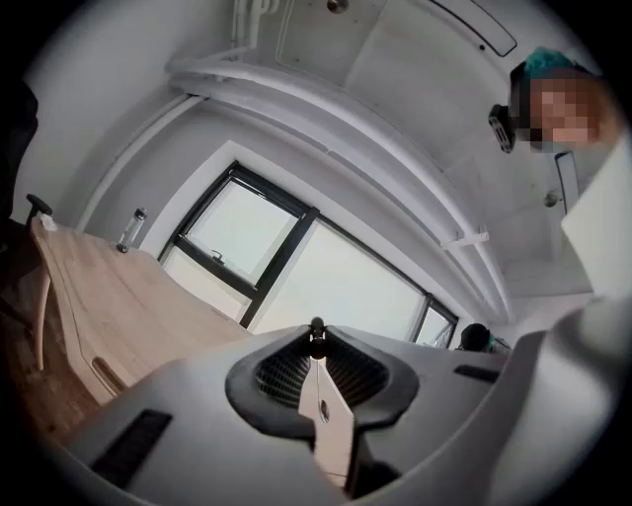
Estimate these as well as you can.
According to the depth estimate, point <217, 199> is 4.0 feet from the camera.
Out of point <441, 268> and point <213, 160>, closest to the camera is point <213, 160>.
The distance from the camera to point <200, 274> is 3.6 feet.
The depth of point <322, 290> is 4.4 feet.
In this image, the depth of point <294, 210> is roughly 4.4 feet.
